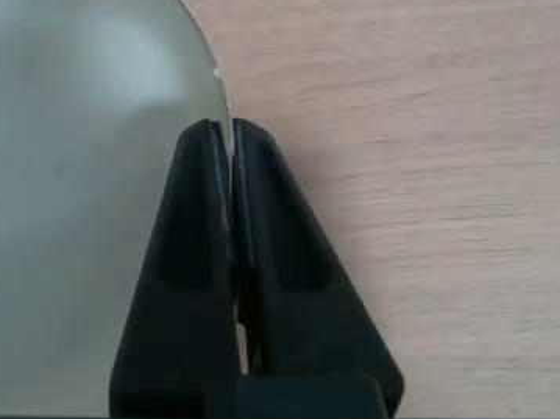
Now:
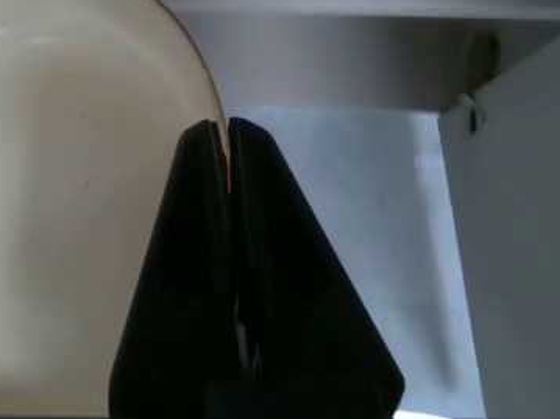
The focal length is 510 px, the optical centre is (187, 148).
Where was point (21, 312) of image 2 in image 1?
out of view
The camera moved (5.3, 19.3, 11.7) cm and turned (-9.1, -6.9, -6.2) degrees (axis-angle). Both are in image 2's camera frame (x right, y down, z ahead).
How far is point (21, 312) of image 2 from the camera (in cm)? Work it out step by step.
Match in image 1: out of view, so can't triangulate
Depth by eye ~ 15.6 cm
